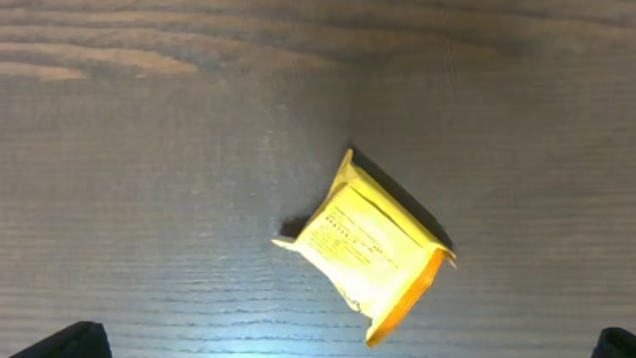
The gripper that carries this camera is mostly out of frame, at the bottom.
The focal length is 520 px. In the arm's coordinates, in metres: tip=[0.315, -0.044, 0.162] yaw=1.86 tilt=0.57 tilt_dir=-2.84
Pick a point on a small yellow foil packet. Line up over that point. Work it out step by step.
Small yellow foil packet: pixel (365, 242)
Where the gripper would land: (345, 277)
Error right in the image ≈ 0.009 m
Error up in the image ≈ 0.017 m
Image right, in the arm's axes = (cos(yaw), sin(yaw)) = (cos(1.86), sin(1.86)) = (-0.285, 0.958)
Image up, in the arm's axes = (-sin(yaw), cos(yaw)) = (-0.958, -0.285)
Move = error right * image right + error up * image up = 0.009 * (-0.285, 0.958) + 0.017 * (-0.958, -0.285) = (-0.019, 0.004) m
New position = tip + move = (0.315, -0.044) + (-0.019, 0.004) = (0.296, -0.040) m
Distance to move = sqrt((-0.019)^2 + 0.004^2) = 0.019 m
Lined up already (within 0.02 m)? 0.019 < 0.02, so yes
